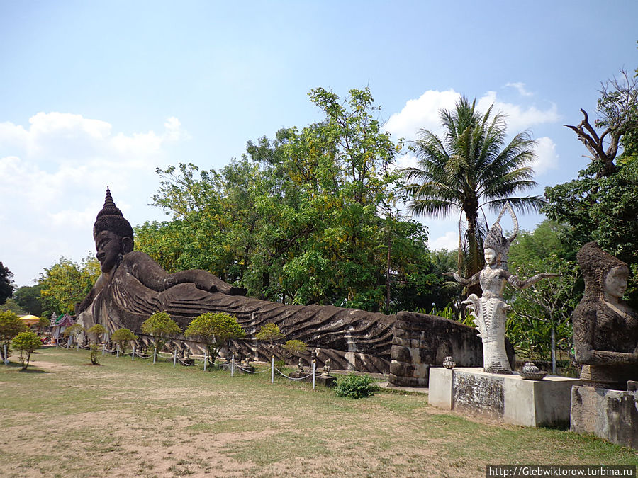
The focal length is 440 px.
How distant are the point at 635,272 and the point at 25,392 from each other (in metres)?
11.6

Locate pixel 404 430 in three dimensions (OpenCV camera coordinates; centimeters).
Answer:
(116, 261, 595)

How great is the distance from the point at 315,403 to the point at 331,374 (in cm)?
233

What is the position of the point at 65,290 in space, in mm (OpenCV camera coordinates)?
(-17582, 3590, 30406)

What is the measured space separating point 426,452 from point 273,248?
548 inches

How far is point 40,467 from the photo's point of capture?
14.3 feet

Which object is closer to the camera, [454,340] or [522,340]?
[454,340]

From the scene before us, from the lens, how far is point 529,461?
4613 mm

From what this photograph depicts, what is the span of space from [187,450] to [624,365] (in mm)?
5348

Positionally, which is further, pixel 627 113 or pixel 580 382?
pixel 627 113

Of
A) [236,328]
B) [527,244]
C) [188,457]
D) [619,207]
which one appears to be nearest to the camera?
[188,457]

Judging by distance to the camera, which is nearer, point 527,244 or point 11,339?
point 11,339

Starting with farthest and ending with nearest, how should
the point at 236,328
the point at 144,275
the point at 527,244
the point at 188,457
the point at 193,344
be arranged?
the point at 527,244 → the point at 144,275 → the point at 193,344 → the point at 236,328 → the point at 188,457

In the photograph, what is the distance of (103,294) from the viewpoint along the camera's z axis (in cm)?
1805

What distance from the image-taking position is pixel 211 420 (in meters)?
6.30

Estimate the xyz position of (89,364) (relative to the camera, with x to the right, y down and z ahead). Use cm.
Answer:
(-654, 358, 1250)

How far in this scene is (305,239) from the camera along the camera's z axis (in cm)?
1808

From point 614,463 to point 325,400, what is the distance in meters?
4.78

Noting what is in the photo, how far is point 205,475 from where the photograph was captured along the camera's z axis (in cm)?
421

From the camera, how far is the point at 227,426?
6000 millimetres

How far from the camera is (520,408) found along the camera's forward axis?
6035 mm

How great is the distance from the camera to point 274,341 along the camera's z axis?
12156 mm

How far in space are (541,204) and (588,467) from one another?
1341 centimetres
